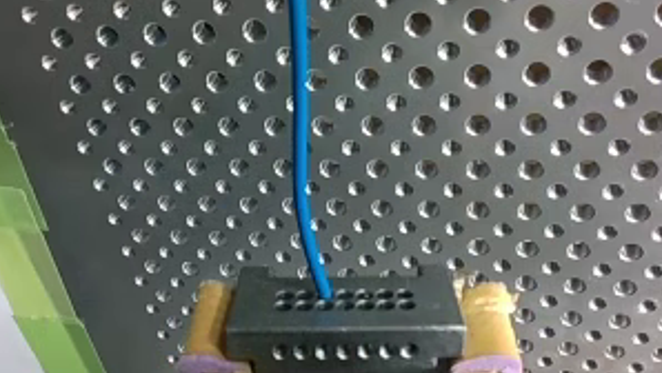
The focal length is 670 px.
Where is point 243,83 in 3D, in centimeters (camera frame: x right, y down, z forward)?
(-3.4, -4.0, 26.2)

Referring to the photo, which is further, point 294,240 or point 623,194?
point 294,240

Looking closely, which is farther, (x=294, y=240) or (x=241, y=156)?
(x=294, y=240)

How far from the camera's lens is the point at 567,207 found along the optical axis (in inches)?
10.38

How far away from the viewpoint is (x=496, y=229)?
0.281 metres

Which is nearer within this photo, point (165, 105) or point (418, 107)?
point (418, 107)

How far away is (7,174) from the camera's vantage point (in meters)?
0.320

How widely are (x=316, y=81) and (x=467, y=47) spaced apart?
2.29 inches

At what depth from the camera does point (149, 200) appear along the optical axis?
1.017ft

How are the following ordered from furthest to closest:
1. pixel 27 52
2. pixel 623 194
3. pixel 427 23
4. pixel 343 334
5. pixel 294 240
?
pixel 294 240, pixel 27 52, pixel 623 194, pixel 427 23, pixel 343 334

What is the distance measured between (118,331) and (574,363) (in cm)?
24.2

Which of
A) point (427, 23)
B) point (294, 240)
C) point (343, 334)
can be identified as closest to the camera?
point (343, 334)

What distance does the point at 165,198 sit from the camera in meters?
0.312

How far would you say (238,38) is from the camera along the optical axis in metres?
0.252

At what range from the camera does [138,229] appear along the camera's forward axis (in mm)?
323

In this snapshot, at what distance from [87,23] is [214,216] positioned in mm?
97

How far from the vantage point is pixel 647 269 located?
0.899ft

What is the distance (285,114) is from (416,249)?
8.4 cm

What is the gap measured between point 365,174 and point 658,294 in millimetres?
134

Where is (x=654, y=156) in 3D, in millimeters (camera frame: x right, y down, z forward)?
(118, -11, 243)

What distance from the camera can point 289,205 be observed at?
0.299 metres

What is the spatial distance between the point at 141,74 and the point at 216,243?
0.291 ft

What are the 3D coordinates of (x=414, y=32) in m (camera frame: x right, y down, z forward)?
(0.029, -0.054, 0.237)
